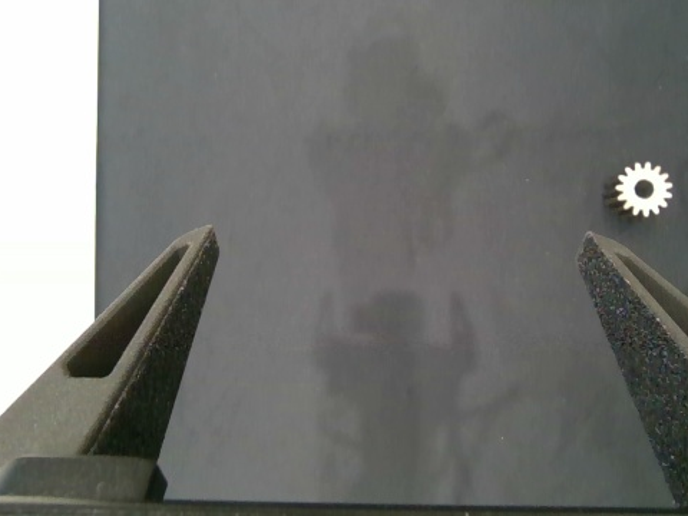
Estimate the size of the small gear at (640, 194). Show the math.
Real size ≈ 4.3 cm
Edge pixels: (631, 214), (655, 166)
Apparent size = √((655 − 631)² + (214 − 166)²) = 54 px
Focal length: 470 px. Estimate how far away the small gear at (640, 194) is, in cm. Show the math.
Depth = focal length × real size / apparent size = 470 × 4.3 / 54 = 37.4 cm
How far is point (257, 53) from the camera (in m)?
0.42
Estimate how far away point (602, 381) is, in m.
0.38
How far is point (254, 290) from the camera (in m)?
0.41
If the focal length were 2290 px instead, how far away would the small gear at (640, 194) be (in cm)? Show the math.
Depth = focal length × real size / apparent size = 2290 × 4.3 / 54 = 182.4 cm
